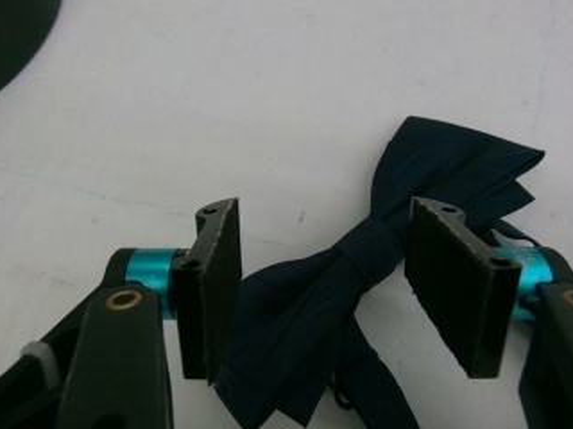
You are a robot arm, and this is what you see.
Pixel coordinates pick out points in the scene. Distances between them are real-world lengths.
The spot at pixel x=15, y=215 and the spot at pixel x=256, y=126: distance? Reply in plain English. Best guess: 11.4 centimeters.
The spot at pixel x=99, y=218 and the spot at pixel x=194, y=186: distance? Reply in plain English. Best guess: 4.3 centimeters.
The spot at pixel x=453, y=143 and the spot at pixel x=280, y=102: distance? Reply in plain English. Best guess: 7.6 centimeters.
Camera-to-spot at pixel x=99, y=218 range? Reply in plain English. 16.2 centimeters from the camera.
How far is the spot at pixel x=280, y=102 from where the picture was taken? Reply in plain English. The camera is 16.8 centimeters from the spot at pixel x=280, y=102.
